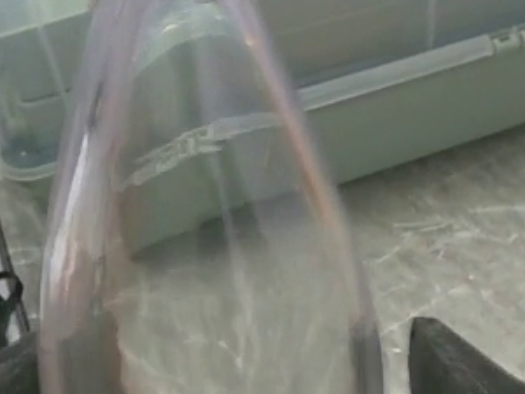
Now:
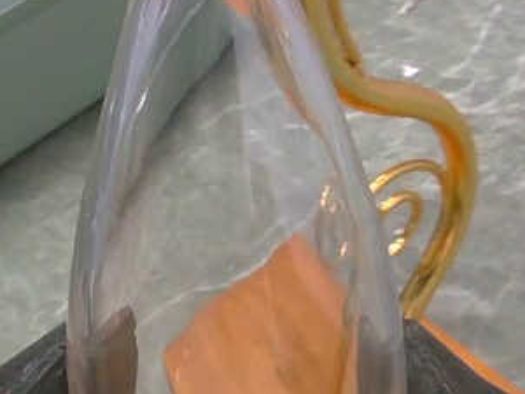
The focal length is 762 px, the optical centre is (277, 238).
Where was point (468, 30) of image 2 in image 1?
out of view
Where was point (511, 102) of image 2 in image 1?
out of view
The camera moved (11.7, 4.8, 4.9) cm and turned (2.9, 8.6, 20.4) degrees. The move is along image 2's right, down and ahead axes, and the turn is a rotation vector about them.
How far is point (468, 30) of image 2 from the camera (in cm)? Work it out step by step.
Same point in image 1: out of view, so can't triangulate
Estimated depth: about 50.9 cm
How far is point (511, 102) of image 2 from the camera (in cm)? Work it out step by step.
Same point in image 1: out of view, so can't triangulate
Estimated depth: about 45.5 cm
